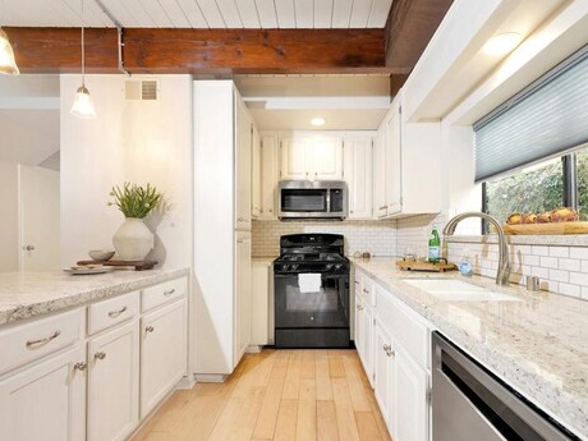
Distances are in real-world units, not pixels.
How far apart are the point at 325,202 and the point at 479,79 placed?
5.92ft

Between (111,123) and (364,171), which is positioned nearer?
(111,123)

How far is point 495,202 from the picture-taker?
203cm

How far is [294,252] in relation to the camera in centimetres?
335

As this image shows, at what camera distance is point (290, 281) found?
300 cm

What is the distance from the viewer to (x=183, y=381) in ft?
7.55

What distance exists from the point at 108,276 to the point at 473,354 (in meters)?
1.83

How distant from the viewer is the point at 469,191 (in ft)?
7.20

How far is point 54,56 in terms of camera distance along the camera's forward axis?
2.39 metres

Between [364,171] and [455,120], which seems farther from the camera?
[364,171]

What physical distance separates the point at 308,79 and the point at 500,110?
163cm

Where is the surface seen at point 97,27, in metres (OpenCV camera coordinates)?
(-1.43, -1.41, 2.38)

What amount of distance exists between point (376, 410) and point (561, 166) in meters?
1.75

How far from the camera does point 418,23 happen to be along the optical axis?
1.78m

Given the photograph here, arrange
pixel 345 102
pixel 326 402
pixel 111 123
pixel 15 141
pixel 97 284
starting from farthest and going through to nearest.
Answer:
pixel 15 141
pixel 345 102
pixel 111 123
pixel 326 402
pixel 97 284

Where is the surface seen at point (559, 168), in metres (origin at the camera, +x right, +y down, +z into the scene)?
(1.31, -0.26, 1.48)

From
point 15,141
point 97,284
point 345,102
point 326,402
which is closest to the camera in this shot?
point 97,284

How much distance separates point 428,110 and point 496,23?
962 millimetres

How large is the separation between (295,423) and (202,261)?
128 centimetres

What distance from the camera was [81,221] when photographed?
7.84 feet

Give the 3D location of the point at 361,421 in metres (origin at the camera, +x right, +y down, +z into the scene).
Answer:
(0.41, 1.22, 1.83)

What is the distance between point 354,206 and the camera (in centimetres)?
335

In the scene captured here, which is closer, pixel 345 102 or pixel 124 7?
pixel 124 7
